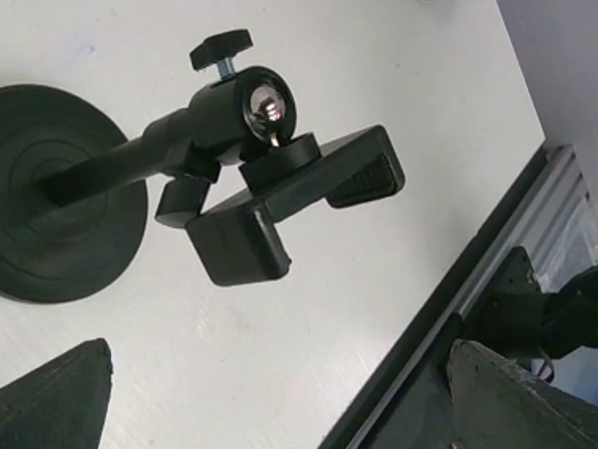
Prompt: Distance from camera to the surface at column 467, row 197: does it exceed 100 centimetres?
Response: Nope

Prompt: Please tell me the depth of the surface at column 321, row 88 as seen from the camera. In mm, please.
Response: 484 millimetres

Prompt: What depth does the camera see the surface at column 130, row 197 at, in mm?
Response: 342 millimetres

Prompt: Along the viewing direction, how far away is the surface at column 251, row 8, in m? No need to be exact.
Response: 0.44 metres

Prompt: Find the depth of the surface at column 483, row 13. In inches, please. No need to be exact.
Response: 27 inches

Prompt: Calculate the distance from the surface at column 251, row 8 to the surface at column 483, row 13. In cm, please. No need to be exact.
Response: 34 centimetres

